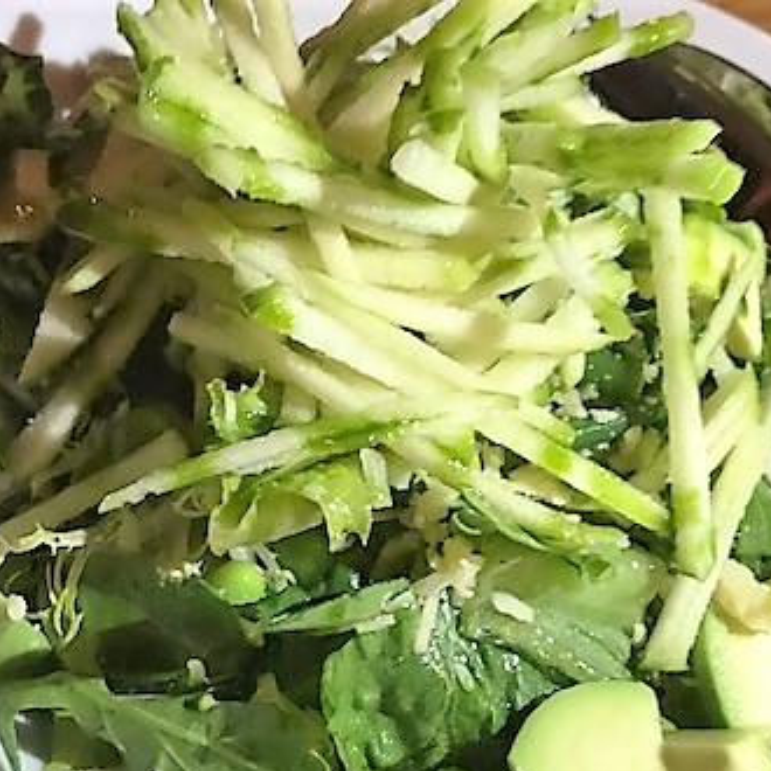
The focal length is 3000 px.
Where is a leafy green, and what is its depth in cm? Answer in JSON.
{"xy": [417, 699], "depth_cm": 57.3}
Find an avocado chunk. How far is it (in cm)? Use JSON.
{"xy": [760, 674], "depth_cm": 58.9}
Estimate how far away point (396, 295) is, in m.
0.56
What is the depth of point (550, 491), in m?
0.58
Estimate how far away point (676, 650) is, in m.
0.59
